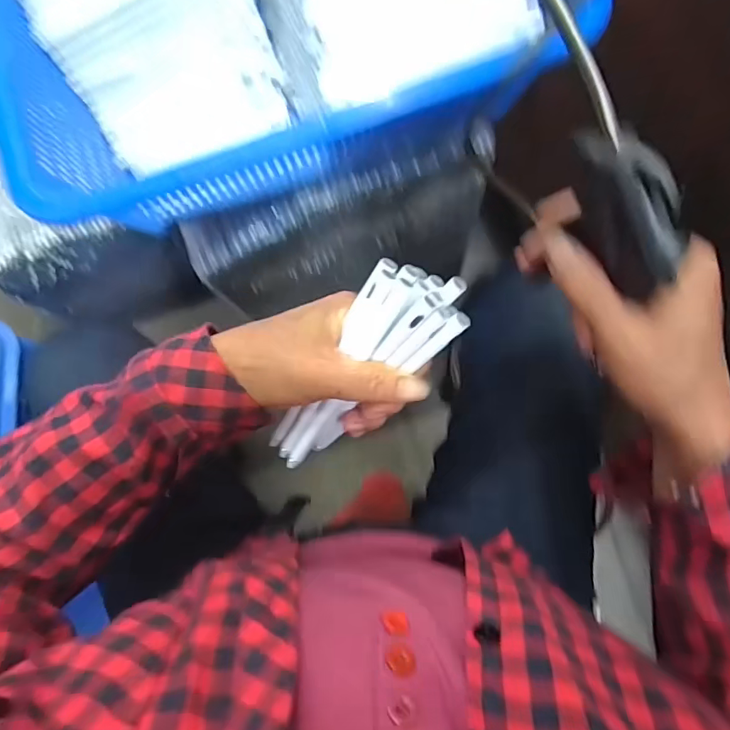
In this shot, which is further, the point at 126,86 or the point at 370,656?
the point at 126,86

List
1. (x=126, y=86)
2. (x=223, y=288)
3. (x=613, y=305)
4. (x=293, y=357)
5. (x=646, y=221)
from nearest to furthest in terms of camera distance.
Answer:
(x=646, y=221) < (x=613, y=305) < (x=293, y=357) < (x=126, y=86) < (x=223, y=288)

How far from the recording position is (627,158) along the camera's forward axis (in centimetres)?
18.6

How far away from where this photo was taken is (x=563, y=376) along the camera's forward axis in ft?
1.229

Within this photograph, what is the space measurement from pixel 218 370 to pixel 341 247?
1.177 ft

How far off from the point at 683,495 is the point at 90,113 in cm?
53.5

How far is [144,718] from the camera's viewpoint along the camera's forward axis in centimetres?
17.7

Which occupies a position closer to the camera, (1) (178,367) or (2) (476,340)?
(1) (178,367)

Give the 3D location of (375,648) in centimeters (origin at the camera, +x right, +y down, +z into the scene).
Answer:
(0.5, 12.8, 21.9)

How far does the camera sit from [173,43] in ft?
1.358

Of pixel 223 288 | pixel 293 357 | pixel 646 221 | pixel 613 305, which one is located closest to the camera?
pixel 646 221

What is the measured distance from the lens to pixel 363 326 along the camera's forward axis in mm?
251

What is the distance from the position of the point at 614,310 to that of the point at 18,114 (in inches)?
16.48

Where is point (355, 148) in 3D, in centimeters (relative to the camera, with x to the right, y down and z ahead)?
(-0.9, -20.1, 45.3)

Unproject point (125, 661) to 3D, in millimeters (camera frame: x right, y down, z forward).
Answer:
(-98, 121, 199)

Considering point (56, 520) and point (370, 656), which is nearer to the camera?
point (370, 656)

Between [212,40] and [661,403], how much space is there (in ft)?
1.459

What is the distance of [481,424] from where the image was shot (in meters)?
0.444

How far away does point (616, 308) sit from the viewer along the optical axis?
0.734 feet

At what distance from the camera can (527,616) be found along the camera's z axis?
0.233 m

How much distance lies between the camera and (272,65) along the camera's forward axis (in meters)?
0.465

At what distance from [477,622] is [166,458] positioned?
0.629ft

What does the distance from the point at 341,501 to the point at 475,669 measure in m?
0.630
